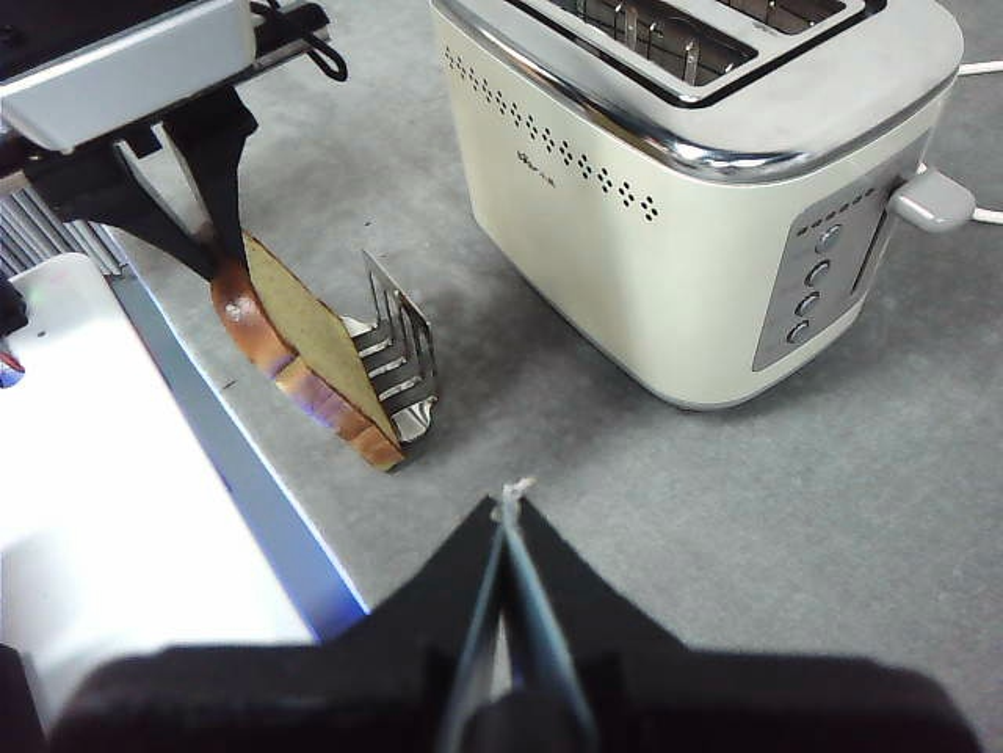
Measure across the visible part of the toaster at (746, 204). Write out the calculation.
Actual size: about 27.6 cm
Opposite edges: (472, 204), (974, 204)
Size in pixels = 974 - 472 = 502 px
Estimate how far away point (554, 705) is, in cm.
6.9
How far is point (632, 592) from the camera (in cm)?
34.9
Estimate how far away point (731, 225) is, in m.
0.276
